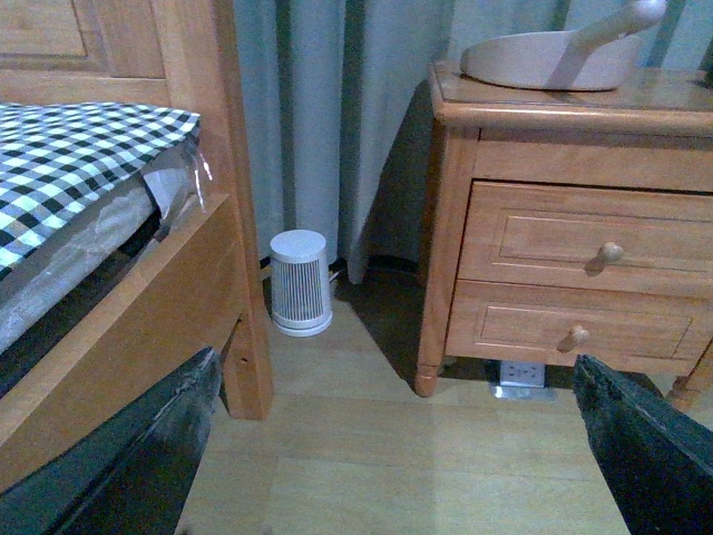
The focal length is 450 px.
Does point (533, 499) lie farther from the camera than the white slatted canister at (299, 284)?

No

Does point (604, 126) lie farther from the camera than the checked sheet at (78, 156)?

Yes

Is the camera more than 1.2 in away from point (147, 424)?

Yes

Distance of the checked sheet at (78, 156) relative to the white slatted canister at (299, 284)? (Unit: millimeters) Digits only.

570

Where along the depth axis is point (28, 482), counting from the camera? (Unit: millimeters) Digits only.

61

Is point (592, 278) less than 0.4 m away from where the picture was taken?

No

